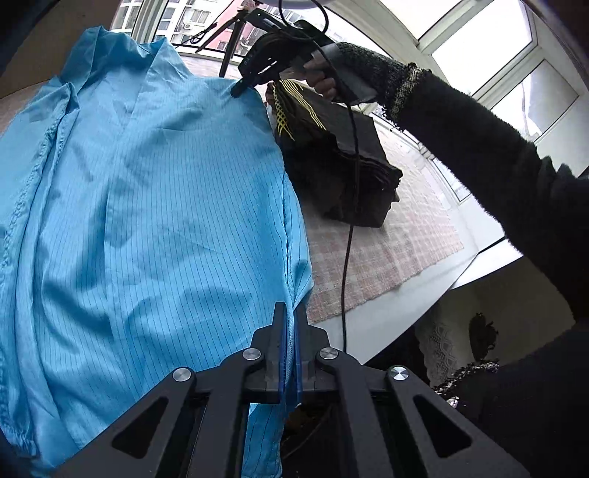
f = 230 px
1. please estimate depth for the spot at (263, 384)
0.068 meters or so.
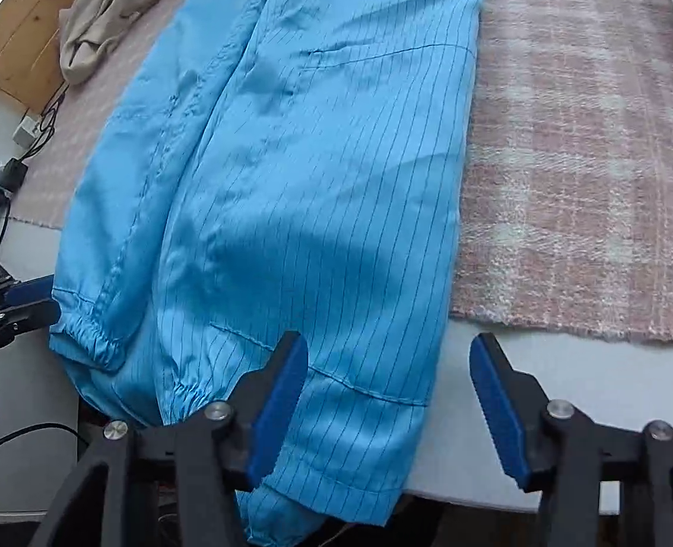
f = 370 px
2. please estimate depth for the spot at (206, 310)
0.154 meters or so.
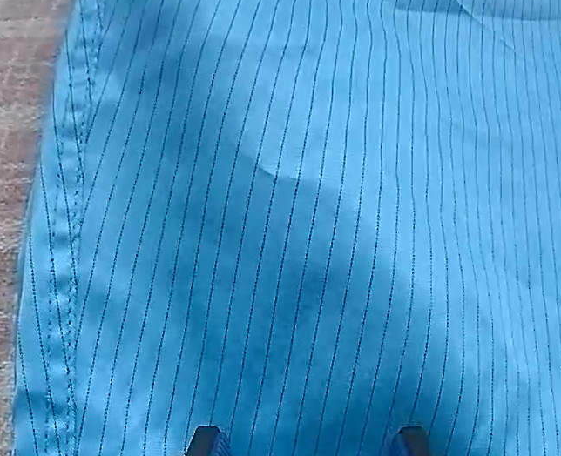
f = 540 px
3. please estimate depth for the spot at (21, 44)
0.157 meters or so.
